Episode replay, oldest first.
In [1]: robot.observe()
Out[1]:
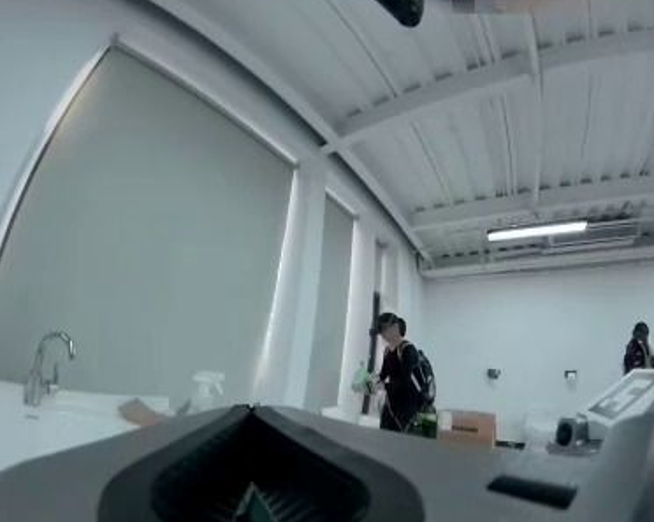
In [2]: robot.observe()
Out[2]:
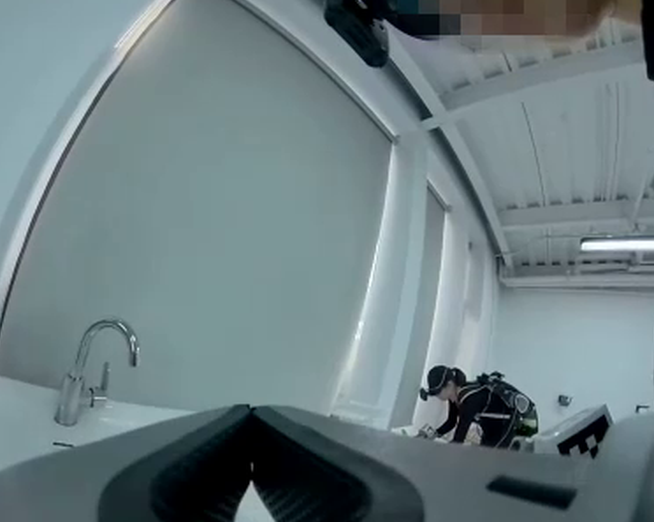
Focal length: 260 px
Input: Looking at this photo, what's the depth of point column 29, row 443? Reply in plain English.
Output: That's 0.21 m.
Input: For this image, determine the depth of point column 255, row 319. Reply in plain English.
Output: I'd say 0.98 m.
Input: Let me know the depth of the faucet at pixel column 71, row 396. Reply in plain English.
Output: Its depth is about 0.33 m.
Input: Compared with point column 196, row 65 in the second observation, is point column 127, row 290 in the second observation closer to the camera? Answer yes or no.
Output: yes
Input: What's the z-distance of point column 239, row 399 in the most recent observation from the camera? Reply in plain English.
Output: 0.91 m, roughly.
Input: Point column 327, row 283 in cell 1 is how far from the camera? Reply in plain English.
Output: 2.44 m from the camera.
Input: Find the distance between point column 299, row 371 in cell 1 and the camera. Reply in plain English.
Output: It's roughly 1.70 m from the lens.
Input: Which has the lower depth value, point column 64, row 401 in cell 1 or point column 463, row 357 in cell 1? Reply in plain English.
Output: Point column 64, row 401 in cell 1 sits closer.
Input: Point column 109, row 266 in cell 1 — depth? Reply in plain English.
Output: I'd say 0.89 m.
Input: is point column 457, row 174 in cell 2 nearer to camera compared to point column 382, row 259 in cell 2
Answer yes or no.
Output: no
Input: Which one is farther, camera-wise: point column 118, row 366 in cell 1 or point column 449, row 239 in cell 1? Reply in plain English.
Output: That's point column 449, row 239 in cell 1.
